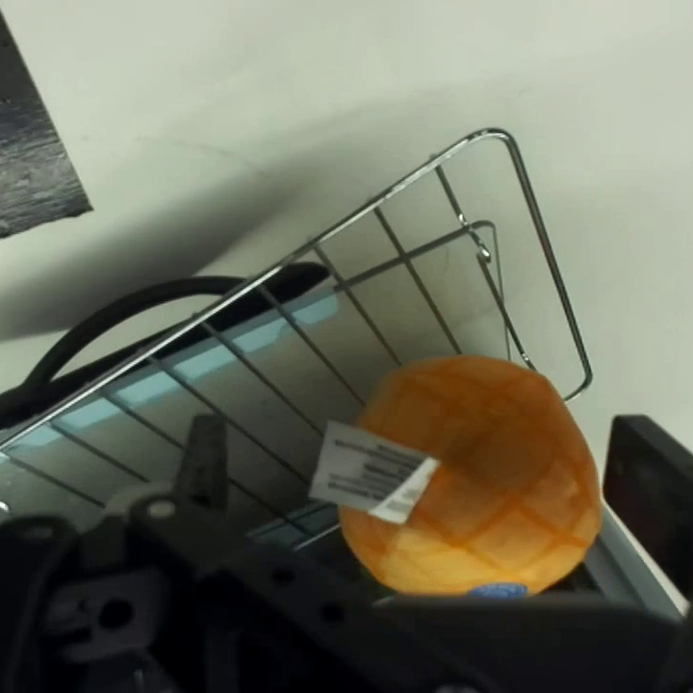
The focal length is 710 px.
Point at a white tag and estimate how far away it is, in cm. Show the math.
Position in the image: (374, 473)
Endpoints: (319, 458), (424, 490)
Size in the image = √((424 − 319)² + (490 − 458)²) = 110 px
Real size ≈ 2.7 cm
Depth = focal length × real size ÷ size in the image = 710 × 2.7 ÷ 110 = 17.4 cm
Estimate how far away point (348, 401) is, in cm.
34.3
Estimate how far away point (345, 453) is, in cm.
18.2
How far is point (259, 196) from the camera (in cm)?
25.0
